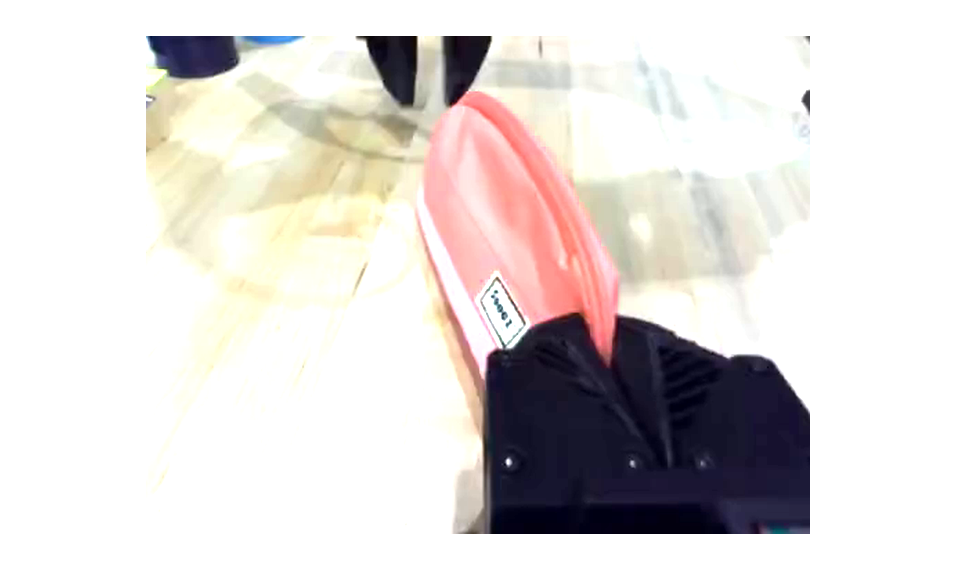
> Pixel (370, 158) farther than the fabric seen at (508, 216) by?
188 millimetres farther.
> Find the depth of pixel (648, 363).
Roughly 165 millimetres.
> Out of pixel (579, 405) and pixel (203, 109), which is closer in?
That would be pixel (579, 405).
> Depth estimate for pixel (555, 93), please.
Close to 508 millimetres.
